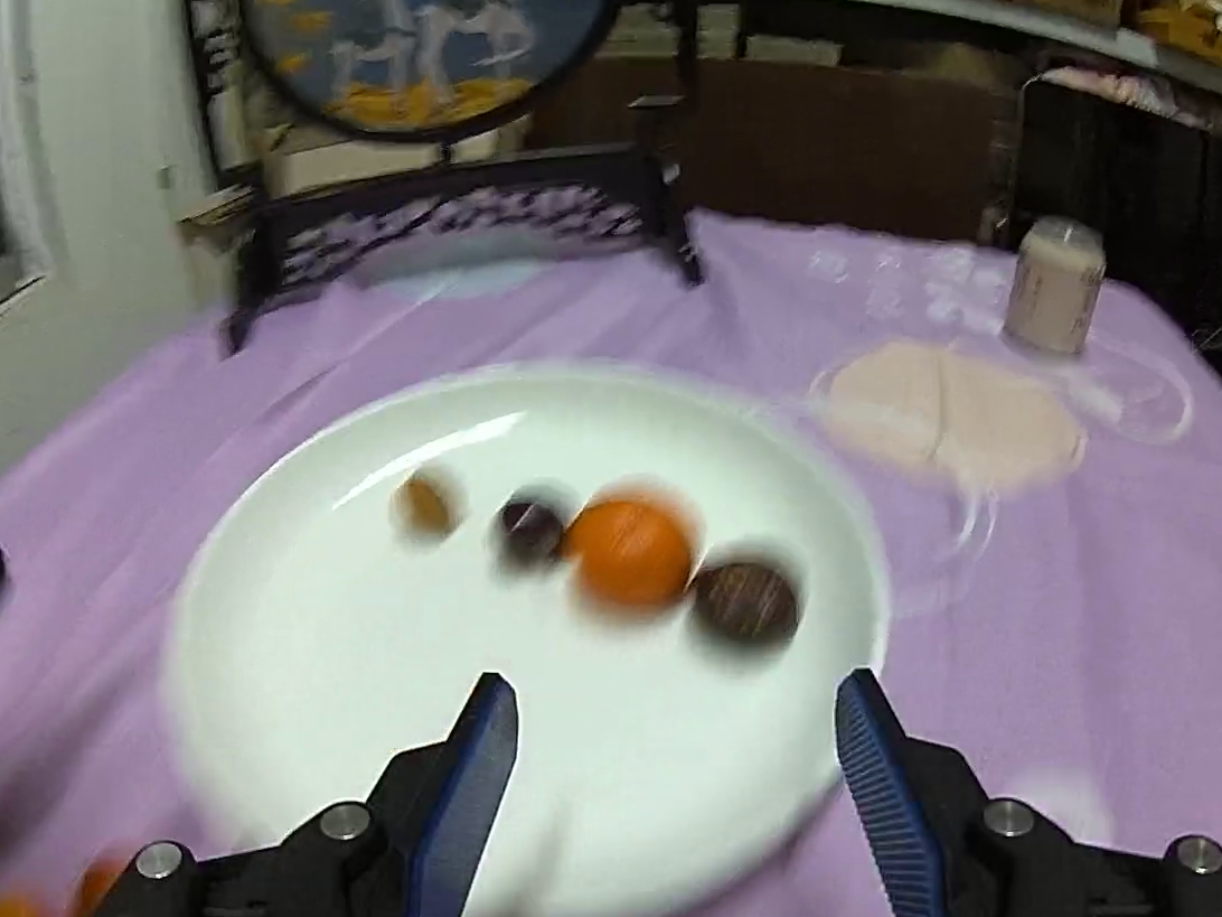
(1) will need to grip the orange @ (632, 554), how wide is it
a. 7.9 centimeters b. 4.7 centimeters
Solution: b. 4.7 centimeters
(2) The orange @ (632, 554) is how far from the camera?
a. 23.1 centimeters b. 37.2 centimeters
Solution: a. 23.1 centimeters
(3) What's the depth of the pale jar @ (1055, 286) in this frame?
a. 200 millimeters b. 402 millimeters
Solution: b. 402 millimeters
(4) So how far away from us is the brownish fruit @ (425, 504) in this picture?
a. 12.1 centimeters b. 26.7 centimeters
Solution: b. 26.7 centimeters
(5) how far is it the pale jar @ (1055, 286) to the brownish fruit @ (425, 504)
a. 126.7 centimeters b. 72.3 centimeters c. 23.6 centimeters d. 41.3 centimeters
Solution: d. 41.3 centimeters
